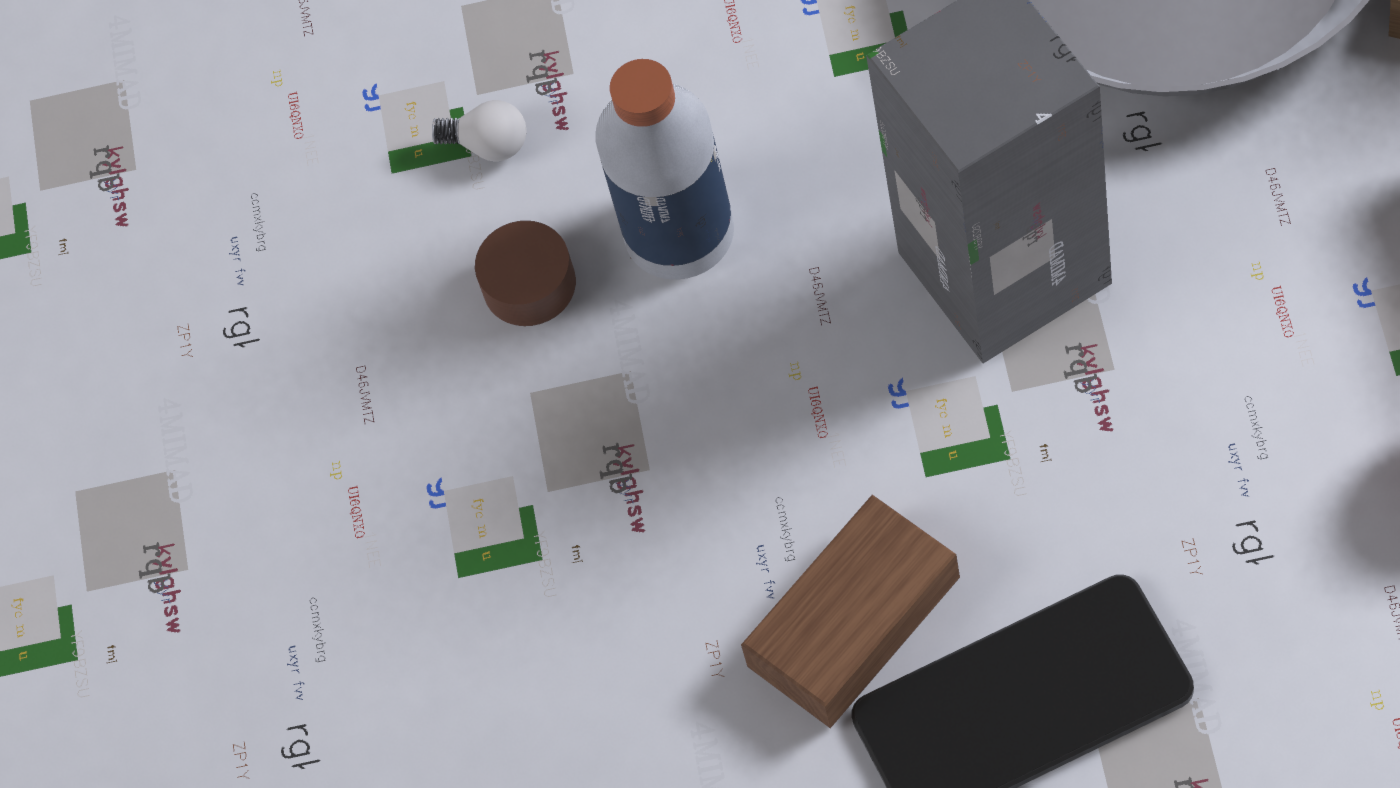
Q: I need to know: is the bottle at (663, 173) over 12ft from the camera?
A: nope
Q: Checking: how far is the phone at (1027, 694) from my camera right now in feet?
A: 6ft
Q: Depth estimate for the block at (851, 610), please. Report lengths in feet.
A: 6ft
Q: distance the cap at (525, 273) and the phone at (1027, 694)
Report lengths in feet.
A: 1ft
